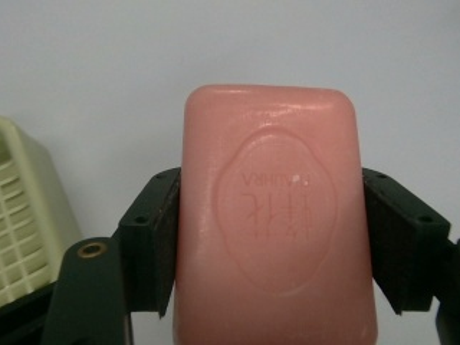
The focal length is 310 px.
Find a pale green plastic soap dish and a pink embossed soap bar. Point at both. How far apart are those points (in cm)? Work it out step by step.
Pale green plastic soap dish: pixel (5, 232), depth: about 16.2 cm
Pink embossed soap bar: pixel (273, 281), depth: about 6.8 cm
Offset across the image: about 12.9 cm
Depth offset = 16.2 - 6.8 = 9.4 cm
Straight-line distance = sqrt(offset across the image^2 + depth offset^2) = sqrt(12.9^2 + 9.4^2) = 16.0 cm
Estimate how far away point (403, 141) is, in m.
0.213
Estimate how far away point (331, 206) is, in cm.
7.3
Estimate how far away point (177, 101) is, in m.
0.221
